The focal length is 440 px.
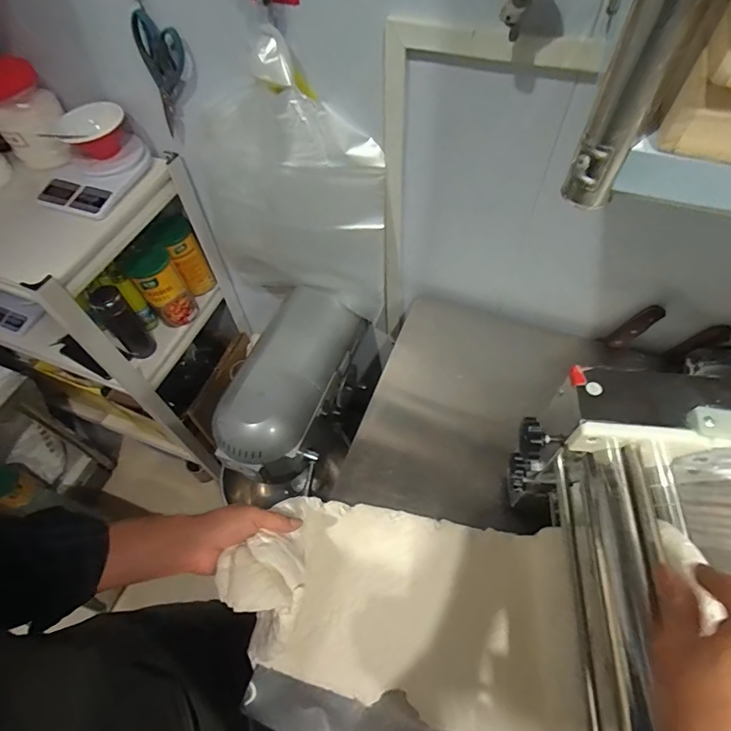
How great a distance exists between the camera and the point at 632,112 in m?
0.287

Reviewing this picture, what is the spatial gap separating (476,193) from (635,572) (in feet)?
1.955

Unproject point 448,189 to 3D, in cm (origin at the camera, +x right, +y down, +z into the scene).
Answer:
(13.9, -29.7, 75.1)

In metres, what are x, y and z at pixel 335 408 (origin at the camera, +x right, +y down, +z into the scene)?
(-0.088, 0.125, 1.299)

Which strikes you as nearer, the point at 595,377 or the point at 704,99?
the point at 704,99

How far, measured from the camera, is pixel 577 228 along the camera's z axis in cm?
77.8

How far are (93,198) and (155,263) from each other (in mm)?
213

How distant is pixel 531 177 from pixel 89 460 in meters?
1.657

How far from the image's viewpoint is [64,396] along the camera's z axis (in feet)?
5.323

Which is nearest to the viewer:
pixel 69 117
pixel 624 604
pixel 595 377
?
pixel 624 604

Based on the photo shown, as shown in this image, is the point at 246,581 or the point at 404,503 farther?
the point at 404,503

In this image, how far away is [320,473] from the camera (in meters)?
1.484

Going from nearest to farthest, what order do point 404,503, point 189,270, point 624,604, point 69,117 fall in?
point 624,604 → point 404,503 → point 69,117 → point 189,270

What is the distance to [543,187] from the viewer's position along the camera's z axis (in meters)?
0.730

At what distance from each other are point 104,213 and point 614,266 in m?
0.973

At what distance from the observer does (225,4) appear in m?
0.664

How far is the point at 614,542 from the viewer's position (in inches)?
17.14

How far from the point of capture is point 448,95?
635mm

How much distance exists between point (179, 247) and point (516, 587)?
1.010m

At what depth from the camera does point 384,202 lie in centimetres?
80.4

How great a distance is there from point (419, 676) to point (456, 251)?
710 millimetres

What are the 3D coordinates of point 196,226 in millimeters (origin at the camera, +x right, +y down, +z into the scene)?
(-408, -336, 1073)

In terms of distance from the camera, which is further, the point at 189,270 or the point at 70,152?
the point at 189,270
